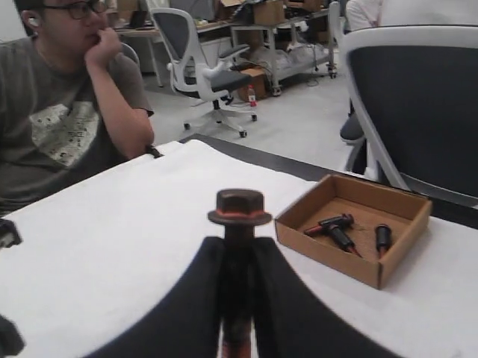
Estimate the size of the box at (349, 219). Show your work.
Physical size ≈ 15.8 cm
Edges: (302, 197), (411, 248)
Apparent size = √((411 - 302)² + (248 - 197)²) = 120 px
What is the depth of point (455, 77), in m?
0.576
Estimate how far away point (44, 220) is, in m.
0.674
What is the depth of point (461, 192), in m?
0.695
